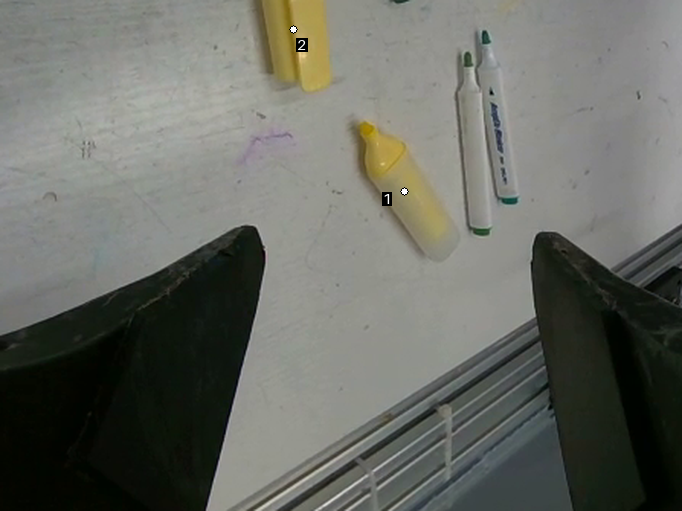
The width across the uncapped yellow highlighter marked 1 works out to 2 cm.
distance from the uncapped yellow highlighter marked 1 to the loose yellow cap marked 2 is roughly 10 cm
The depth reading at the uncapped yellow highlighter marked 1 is 30 cm.
